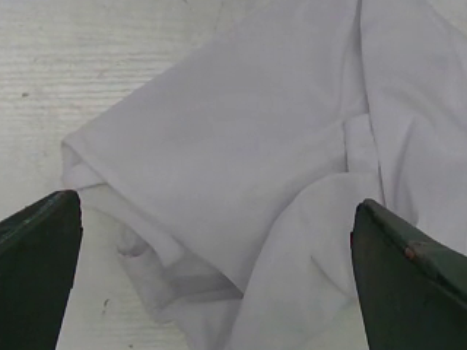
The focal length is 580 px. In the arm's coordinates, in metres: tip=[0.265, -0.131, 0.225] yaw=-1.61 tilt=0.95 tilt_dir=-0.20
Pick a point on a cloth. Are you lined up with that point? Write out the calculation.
Cloth: at (345, 98)
Where the gripper would land if lowered straight down: (157, 185)
Error right in the image ≈ 0.122 m
Error up in the image ≈ 0.057 m
Image right, in the arm's axes = (cos(yaw), sin(yaw)) = (cos(-1.61), sin(-1.61)) = (-0.039, -0.999)
Image up, in the arm's axes = (-sin(yaw), cos(yaw)) = (0.999, -0.039)
Move = error right · image right + error up · image up = 0.122 · (-0.039, -0.999) + 0.057 · (0.999, -0.039) = (0.052, -0.124) m
Target = tip + move = (0.265, -0.131) + (0.052, -0.124) = (0.317, -0.255) m
Length of the move = √(0.052² + (-0.124)²) = 0.134 m
Lined up (within 0.02 m)? 0.134 ≥ 0.02, so no
